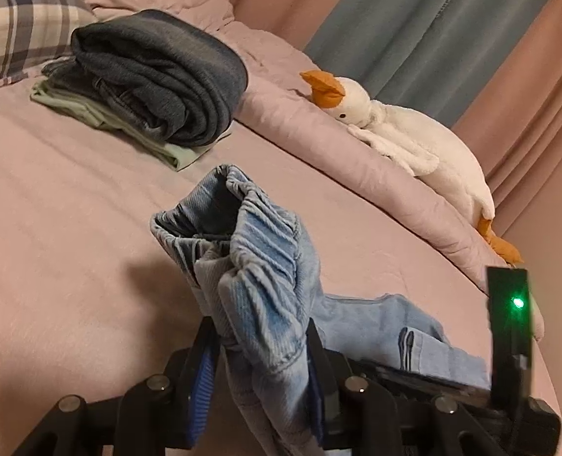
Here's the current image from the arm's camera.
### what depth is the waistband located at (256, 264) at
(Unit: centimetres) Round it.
10 cm

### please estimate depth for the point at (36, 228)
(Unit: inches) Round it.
6 in

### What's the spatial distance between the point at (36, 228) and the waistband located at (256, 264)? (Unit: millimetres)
174 mm

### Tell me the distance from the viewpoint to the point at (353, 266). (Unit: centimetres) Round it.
36 cm

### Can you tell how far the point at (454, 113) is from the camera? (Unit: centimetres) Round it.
121 cm

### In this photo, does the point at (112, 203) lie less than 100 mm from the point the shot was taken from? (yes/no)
No

